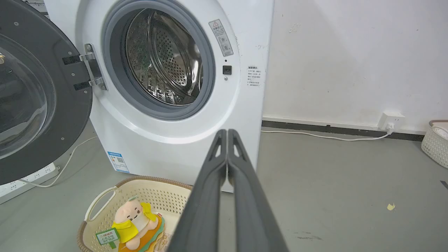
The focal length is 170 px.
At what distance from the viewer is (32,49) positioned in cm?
38.1

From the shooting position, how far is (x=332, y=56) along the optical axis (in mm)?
791

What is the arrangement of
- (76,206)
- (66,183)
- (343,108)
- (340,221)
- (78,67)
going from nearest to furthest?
(78,67) < (340,221) < (76,206) < (66,183) < (343,108)

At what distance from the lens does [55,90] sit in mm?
437

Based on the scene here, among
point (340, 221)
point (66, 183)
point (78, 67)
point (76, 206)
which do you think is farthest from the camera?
point (66, 183)

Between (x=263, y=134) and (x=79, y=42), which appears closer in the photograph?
(x=79, y=42)

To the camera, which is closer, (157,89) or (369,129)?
(157,89)

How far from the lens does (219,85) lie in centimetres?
45.3

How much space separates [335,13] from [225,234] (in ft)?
3.125

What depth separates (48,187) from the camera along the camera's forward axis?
2.372 feet

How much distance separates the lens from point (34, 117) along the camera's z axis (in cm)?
43.1

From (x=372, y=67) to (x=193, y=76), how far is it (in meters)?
0.839

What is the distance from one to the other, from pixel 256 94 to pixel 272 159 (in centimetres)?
50.4

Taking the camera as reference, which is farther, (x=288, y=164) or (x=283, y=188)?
(x=288, y=164)

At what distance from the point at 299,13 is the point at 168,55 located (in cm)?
61.3

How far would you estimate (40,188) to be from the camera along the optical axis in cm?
71.3

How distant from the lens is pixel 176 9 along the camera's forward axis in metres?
0.383

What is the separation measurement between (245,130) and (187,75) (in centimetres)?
51.6

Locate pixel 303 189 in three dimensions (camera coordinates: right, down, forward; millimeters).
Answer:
(319, 263, 680)

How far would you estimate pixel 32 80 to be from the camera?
39.6cm

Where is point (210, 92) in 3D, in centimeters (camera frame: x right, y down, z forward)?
(-3.6, -8.5, 47.4)

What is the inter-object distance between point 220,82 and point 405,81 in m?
0.920

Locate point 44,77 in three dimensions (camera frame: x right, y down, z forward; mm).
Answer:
(-447, -115, 412)
